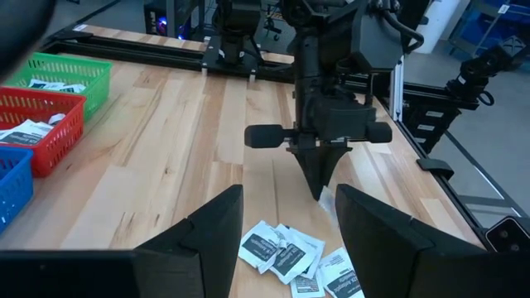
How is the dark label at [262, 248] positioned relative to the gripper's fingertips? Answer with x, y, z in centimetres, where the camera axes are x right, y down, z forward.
(-1.5, 8.6, 18.1)

